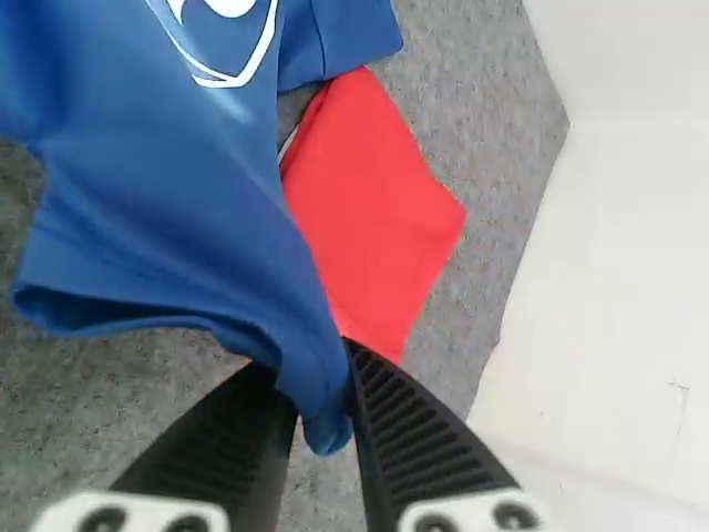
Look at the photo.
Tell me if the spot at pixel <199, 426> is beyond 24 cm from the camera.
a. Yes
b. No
b

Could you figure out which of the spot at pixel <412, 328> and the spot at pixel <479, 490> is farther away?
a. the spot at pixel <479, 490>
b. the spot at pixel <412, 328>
b

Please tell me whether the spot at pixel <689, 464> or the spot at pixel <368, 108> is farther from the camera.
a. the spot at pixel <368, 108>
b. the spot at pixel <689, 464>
b

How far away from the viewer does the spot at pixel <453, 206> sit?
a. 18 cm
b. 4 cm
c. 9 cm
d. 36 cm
d

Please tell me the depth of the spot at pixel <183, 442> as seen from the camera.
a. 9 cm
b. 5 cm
a

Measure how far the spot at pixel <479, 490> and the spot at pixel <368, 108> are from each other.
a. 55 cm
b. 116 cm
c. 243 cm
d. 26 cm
d

